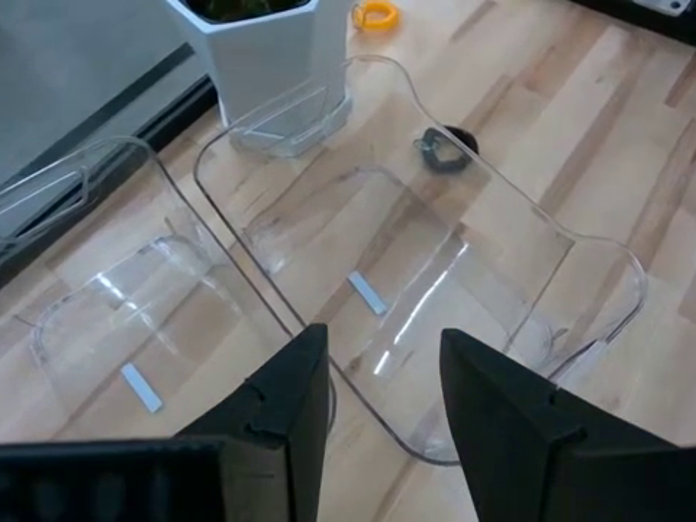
### How far must the fingertips go to be at the white pot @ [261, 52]?
29.7 centimetres

